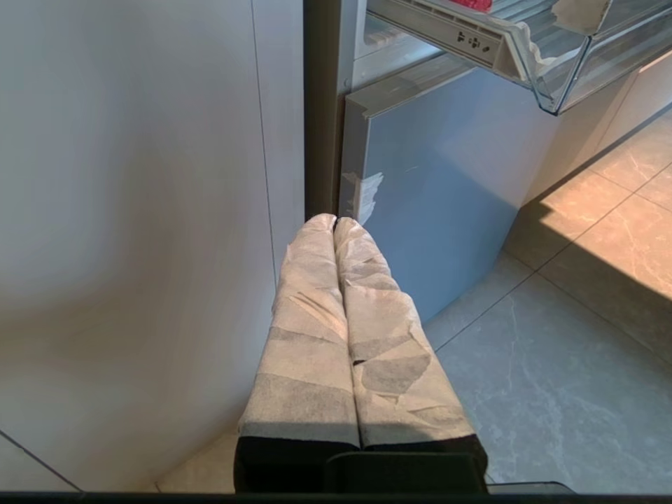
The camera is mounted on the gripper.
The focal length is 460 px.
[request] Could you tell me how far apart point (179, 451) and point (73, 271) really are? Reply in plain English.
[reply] Straight line: 0.61 m.
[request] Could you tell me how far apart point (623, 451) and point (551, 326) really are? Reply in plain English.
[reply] Straight line: 0.34 m.
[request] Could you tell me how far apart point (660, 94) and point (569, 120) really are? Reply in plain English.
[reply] Straight line: 0.76 m.
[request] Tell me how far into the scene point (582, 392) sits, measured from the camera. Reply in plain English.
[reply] Approximately 1.21 m.
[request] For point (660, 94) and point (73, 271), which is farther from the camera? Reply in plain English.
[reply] Point (660, 94).
